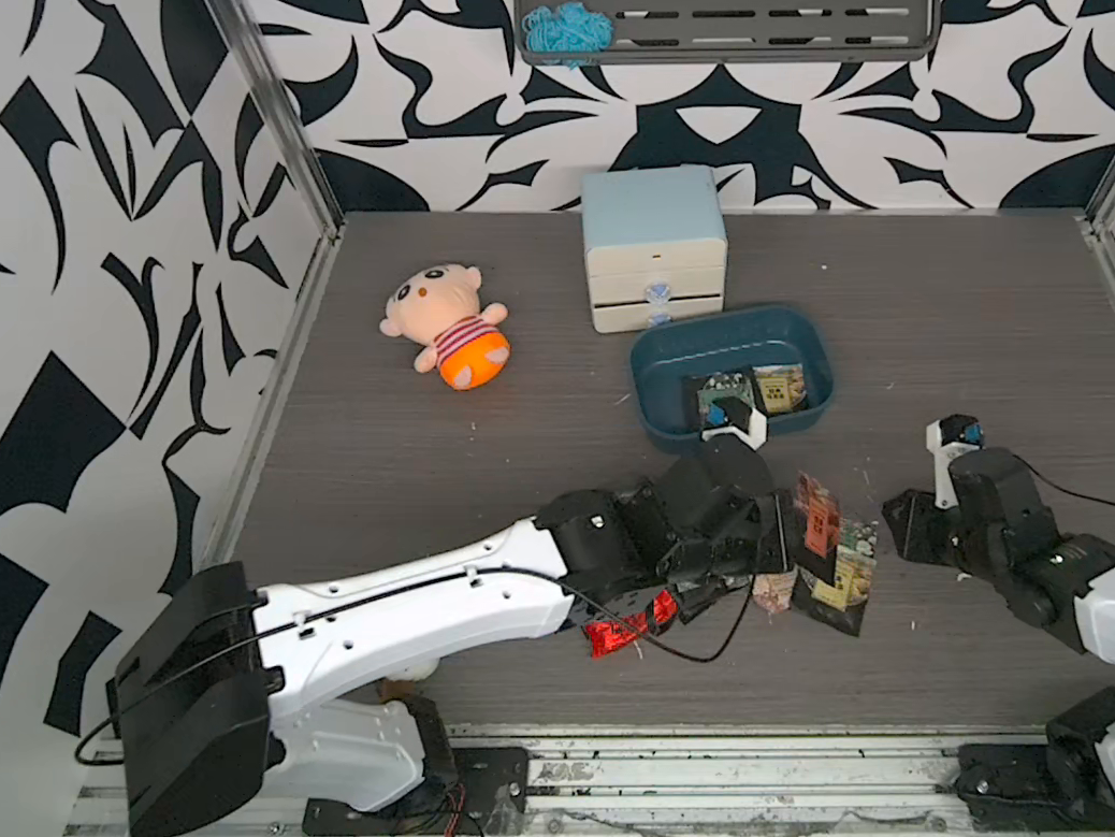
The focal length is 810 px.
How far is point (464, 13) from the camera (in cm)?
99.9
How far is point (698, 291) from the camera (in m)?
1.057
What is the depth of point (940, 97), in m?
1.117
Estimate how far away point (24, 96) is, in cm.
69.3
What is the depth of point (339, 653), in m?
0.438
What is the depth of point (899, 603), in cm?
86.9
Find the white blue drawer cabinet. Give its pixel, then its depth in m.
(656, 239), 0.986 m
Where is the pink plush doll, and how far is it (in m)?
(442, 309), 1.020 m
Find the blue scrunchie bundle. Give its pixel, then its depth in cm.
(574, 26), 92.5 cm
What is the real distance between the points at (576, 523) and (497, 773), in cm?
36.9
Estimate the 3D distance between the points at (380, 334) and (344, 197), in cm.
31.9
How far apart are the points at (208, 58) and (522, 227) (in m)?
0.454
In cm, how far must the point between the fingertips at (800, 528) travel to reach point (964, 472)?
15.6
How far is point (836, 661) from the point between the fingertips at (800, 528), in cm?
18.7
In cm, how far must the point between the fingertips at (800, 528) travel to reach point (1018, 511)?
18.9
